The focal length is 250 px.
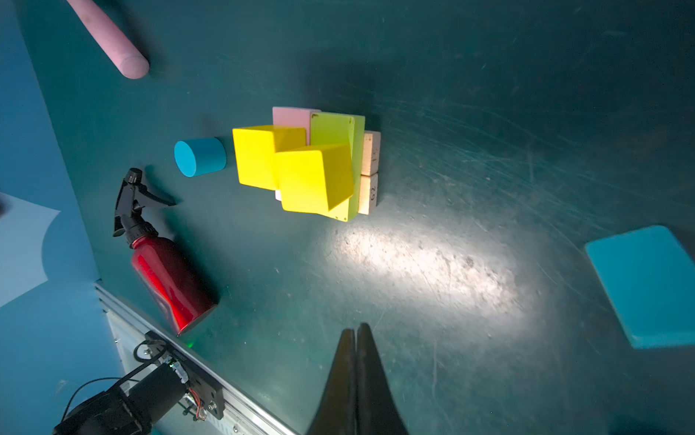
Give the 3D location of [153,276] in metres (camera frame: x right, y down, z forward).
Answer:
(-0.225, 0.063, 0.298)

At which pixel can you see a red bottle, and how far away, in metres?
[169, 278], 0.300 metres

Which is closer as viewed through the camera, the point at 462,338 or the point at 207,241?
the point at 462,338

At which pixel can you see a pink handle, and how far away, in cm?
[107,35], 22.6 cm

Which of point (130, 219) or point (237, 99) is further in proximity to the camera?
point (130, 219)

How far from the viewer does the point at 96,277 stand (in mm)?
568

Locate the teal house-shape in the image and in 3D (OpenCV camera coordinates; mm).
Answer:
(645, 286), at (130, 28, 109)

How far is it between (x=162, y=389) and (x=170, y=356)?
4.5cm

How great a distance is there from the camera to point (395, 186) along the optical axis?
166 mm

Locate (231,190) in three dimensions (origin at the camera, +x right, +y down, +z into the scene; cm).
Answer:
(-11.4, -2.6, 24.7)

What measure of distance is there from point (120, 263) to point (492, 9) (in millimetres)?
610

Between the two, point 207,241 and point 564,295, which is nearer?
point 564,295

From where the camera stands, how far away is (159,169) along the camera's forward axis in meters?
0.299

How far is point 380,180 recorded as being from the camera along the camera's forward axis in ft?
0.555

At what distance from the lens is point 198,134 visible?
24.5 centimetres

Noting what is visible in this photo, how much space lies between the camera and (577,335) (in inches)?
5.69

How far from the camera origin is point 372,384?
7.0 centimetres

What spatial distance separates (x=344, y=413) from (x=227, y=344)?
0.353 metres

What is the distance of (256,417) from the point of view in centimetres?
37.7
